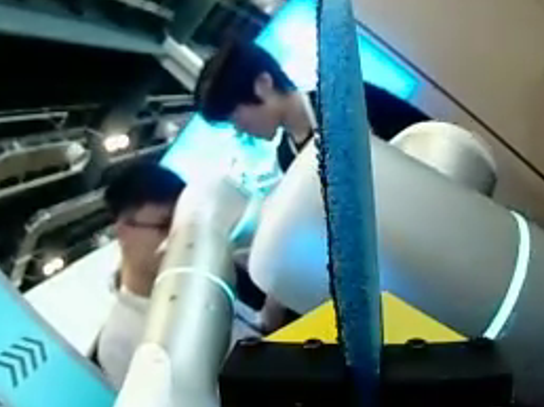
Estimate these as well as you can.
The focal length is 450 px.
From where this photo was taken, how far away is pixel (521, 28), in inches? 65.1 inches
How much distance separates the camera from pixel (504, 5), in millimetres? 1644 millimetres
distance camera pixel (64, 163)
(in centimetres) 767.2 centimetres
